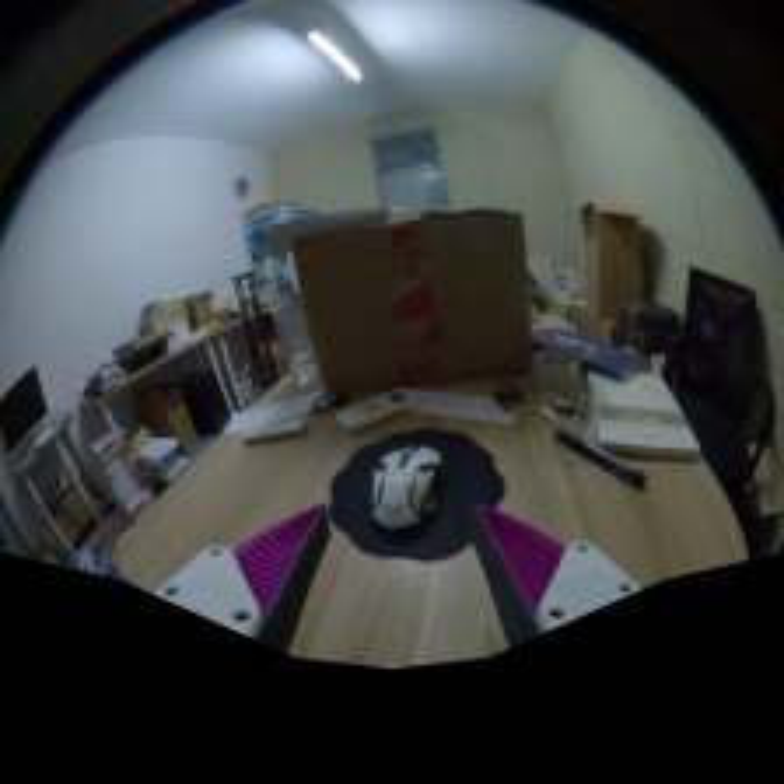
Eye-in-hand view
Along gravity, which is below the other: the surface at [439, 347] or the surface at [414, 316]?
It's the surface at [439, 347].

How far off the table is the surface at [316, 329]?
It's 13.9 centimeters up.

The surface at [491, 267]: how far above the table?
It's 20.8 centimeters up.

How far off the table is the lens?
It's 24.7 centimeters up.

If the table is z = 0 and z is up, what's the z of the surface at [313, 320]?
It's 15.8 centimeters up.

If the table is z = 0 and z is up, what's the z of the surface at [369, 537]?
It's 0.0 centimeters up.

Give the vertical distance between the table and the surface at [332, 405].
It's 0.0 centimeters up.

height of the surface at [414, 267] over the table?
Its height is 22.1 centimeters.

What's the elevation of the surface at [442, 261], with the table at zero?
It's 22.6 centimeters up.

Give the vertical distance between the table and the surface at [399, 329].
It's 11.6 centimeters up.

